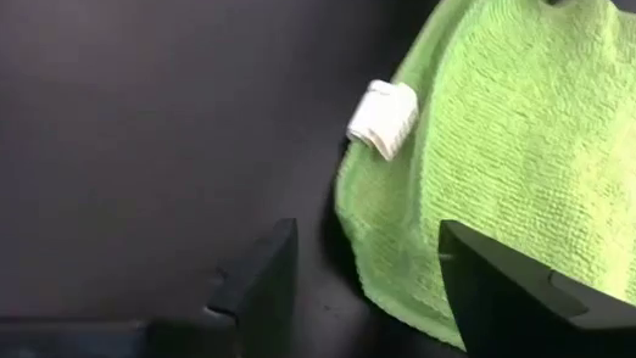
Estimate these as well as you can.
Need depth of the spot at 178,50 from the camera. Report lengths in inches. Approx. 5.3 inches
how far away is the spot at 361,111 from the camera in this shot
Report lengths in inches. Approx. 5.2 inches
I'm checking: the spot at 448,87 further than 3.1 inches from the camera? Yes
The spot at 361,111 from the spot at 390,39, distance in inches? Approx. 1.5 inches
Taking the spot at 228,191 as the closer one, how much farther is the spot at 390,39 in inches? Approx. 1.1 inches
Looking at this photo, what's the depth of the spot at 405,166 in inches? Approx. 5.0 inches
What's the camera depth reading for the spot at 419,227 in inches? Approx. 4.7 inches
